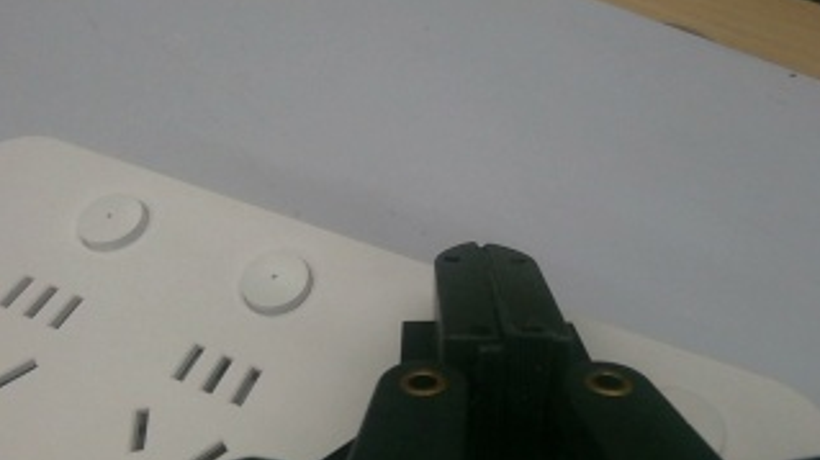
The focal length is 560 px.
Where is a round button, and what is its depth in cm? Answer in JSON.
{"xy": [114, 219], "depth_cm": 12.2}
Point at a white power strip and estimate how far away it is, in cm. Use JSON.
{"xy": [137, 332], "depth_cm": 10.8}
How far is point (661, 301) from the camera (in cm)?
15.3
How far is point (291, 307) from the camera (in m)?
0.11
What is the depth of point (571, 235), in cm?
16.6
